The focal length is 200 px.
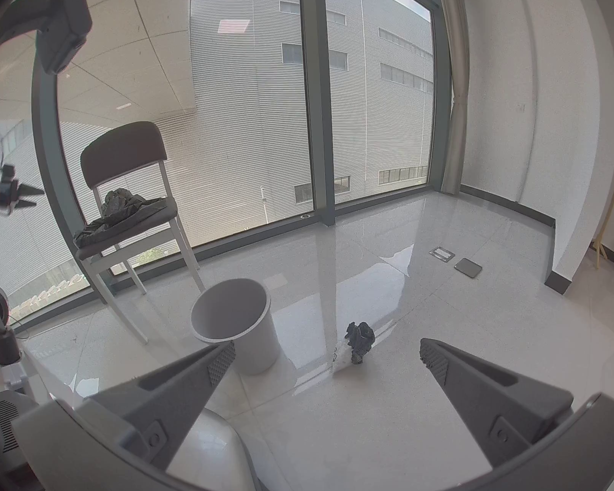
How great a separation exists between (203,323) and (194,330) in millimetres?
94

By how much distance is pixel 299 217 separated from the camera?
134.0 centimetres

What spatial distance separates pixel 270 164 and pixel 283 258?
1.925 ft

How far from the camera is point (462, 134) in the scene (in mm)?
1458

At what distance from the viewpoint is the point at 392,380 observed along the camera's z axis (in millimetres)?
474

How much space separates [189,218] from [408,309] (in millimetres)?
1221

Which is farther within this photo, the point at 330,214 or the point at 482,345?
the point at 330,214

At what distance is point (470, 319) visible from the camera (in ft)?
1.906

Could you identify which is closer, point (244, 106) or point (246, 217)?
point (244, 106)

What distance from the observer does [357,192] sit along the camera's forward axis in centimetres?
156.7

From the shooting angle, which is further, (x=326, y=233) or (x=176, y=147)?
(x=326, y=233)

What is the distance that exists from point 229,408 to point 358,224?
3.956 feet

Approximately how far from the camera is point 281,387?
501 mm

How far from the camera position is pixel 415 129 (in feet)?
5.132

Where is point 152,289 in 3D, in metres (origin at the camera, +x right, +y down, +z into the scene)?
(-0.834, 0.234, 0.892)

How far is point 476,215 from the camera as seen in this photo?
1.330 m

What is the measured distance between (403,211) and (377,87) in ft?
3.333

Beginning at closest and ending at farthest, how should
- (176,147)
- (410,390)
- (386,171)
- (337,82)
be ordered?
(410,390) → (176,147) → (337,82) → (386,171)

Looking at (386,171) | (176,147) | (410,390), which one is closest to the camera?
(410,390)

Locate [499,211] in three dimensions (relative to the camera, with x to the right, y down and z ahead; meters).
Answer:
(1.918, -0.350, 1.390)

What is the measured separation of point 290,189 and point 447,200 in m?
1.540

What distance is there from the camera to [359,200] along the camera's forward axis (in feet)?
5.115

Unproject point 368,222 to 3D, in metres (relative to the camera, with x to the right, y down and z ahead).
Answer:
(0.424, -0.161, 1.315)
